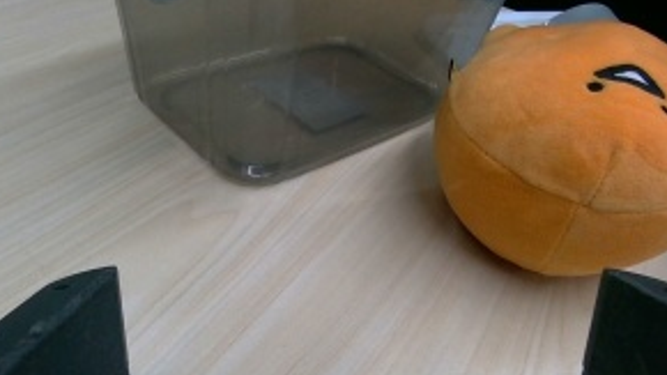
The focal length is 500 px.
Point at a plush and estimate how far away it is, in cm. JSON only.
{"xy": [585, 132], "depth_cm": 18.2}
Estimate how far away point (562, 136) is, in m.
0.185
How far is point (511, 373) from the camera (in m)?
0.204
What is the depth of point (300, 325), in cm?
20.7
